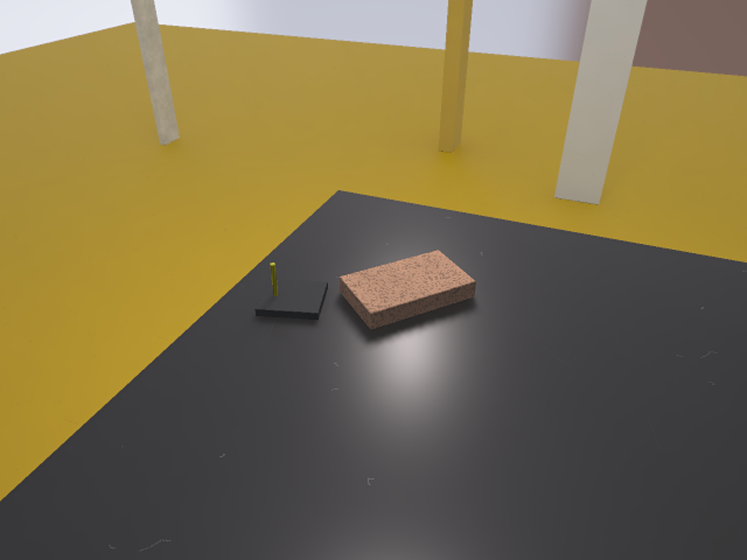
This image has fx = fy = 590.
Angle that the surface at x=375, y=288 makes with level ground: 0 deg
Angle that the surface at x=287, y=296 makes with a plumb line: 90 deg
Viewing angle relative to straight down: 57 deg
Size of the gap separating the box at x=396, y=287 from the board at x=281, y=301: 1.5 centimeters
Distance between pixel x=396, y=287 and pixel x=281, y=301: 12.4 centimeters
